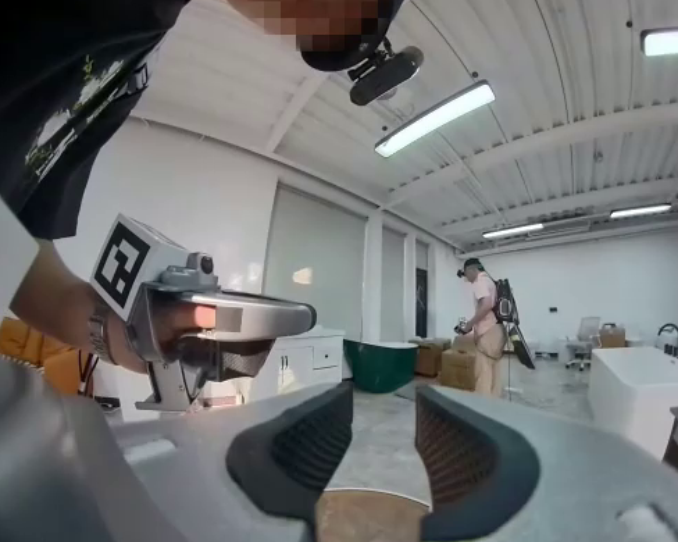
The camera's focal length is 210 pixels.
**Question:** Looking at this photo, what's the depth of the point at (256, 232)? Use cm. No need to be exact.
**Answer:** It's about 241 cm away.

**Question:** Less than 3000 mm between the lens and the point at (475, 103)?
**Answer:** Yes.

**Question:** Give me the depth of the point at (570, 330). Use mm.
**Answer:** Its depth is about 2740 mm.

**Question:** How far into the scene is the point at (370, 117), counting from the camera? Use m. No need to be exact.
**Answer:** Depth: 1.96 m.

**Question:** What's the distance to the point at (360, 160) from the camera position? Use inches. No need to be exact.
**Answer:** About 106 in.

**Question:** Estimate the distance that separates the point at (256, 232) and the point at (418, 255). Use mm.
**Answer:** About 3422 mm.

